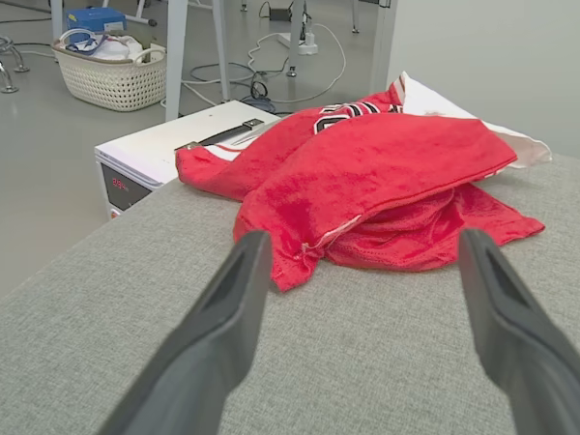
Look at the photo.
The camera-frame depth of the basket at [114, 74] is 131.8 centimeters.
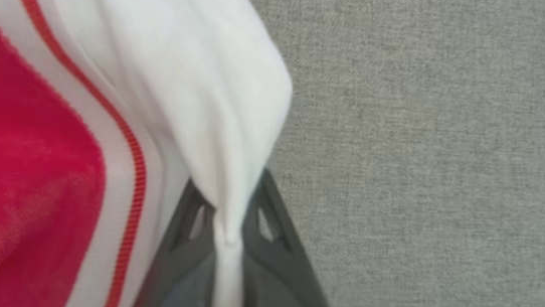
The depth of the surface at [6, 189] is 11.9 centimeters.
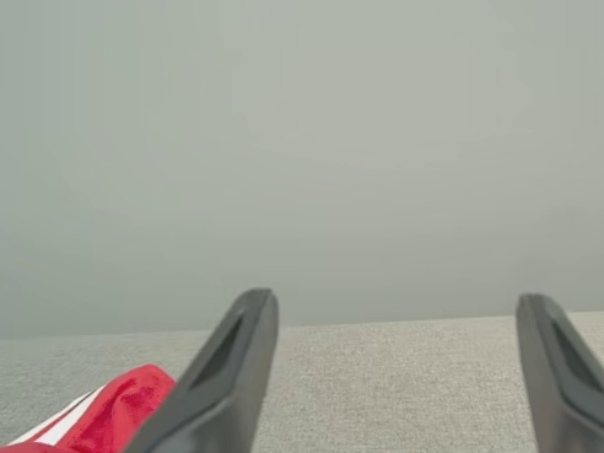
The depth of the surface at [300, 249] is 67.8 centimeters.
